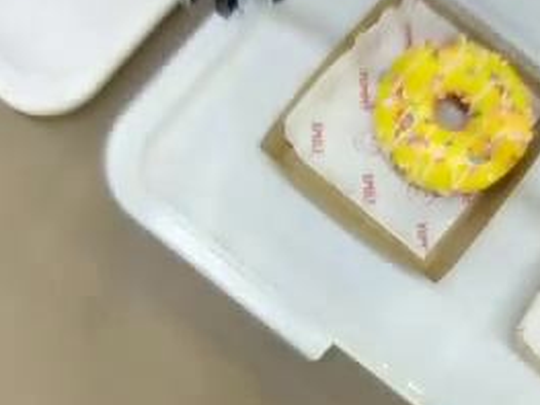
What depth does the camera see the yellow donut at?
[A] 777mm
[B] 419mm
B
Does the yellow donut stretch wider than 200mm?
[A] No
[B] Yes
A
